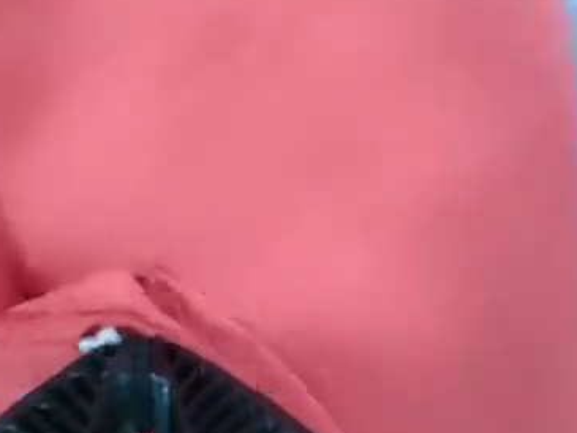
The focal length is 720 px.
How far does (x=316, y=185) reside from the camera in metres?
0.135

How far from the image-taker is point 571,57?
13.3 cm

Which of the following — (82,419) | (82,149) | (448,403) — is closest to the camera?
(82,419)

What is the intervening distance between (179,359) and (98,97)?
0.049 meters

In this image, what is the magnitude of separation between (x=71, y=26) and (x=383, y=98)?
55 millimetres

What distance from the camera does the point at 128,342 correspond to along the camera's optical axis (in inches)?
5.03

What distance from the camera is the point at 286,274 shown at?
0.457 feet

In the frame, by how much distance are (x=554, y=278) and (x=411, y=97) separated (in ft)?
0.153

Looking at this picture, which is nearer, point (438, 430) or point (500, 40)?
point (500, 40)

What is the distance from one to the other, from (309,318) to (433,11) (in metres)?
0.060

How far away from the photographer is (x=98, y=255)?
0.133m

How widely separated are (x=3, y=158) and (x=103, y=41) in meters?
0.028

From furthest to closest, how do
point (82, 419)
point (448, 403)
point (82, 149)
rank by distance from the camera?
point (448, 403), point (82, 149), point (82, 419)

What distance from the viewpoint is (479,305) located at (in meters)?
0.146

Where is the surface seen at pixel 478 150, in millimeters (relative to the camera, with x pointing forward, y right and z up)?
(135, 33, 12)

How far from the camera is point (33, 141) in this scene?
0.126 metres

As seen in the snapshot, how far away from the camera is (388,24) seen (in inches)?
4.99

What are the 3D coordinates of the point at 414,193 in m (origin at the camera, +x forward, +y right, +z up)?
(0.136, 0.023, 0.004)

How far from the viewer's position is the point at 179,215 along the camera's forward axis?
133 mm

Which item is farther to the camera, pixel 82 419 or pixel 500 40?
pixel 500 40

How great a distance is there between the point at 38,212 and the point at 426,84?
73 mm

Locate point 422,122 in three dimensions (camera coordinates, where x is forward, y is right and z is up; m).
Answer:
(0.132, 0.023, 0.016)

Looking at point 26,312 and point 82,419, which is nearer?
point 82,419
